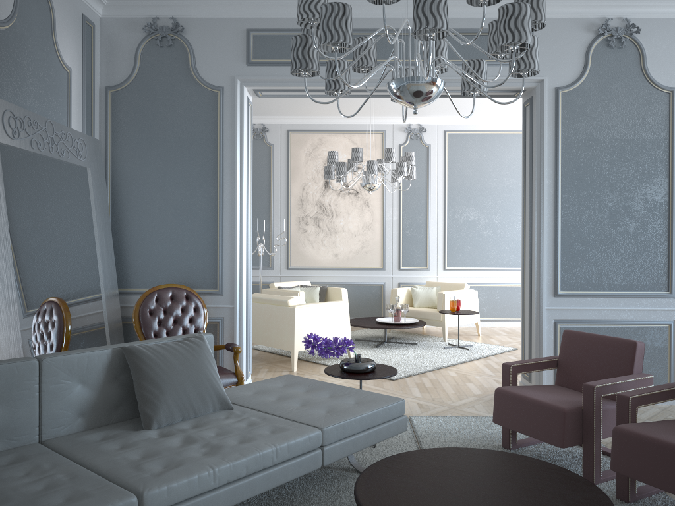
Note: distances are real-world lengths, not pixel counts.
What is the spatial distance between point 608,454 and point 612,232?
1.61 metres

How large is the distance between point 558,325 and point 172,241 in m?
2.73

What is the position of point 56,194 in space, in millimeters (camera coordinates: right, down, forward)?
(-1576, -270, 3277)

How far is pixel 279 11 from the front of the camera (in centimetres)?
403

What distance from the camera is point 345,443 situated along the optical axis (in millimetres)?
2425

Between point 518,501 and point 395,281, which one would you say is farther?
point 395,281

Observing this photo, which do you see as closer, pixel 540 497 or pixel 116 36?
pixel 540 497

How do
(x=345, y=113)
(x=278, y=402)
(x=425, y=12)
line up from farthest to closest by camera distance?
(x=345, y=113) > (x=278, y=402) > (x=425, y=12)

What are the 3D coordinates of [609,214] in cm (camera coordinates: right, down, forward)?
(187, -19, 402)

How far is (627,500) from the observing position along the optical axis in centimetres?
247

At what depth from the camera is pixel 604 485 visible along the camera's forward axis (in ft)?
8.70

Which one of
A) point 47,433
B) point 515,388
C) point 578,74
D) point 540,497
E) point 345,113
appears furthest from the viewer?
point 345,113

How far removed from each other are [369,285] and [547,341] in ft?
12.5

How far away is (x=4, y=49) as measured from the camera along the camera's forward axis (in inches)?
115

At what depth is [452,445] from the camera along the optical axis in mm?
3161

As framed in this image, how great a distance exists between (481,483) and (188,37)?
337cm

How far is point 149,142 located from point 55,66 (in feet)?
2.61

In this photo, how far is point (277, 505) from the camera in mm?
2435

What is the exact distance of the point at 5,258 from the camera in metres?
2.69

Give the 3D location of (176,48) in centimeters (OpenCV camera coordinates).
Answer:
(-112, -135, 405)

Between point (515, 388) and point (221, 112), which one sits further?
point (221, 112)

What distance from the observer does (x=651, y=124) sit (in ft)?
13.2

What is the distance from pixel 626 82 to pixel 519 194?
12.1 feet
